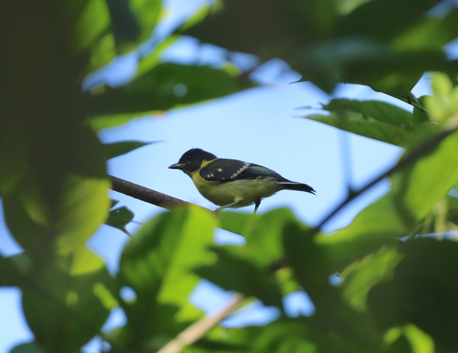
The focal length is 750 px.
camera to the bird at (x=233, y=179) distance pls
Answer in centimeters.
Its depth is about 55.7 centimeters.

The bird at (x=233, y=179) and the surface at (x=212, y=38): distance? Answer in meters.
About 0.330 meters.

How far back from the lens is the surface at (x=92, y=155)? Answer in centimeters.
Estimated at 23.3 centimeters.

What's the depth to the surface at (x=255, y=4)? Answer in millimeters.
I'd say 230 millimeters.

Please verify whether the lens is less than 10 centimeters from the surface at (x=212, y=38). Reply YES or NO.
NO

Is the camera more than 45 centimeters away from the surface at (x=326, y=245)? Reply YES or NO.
NO

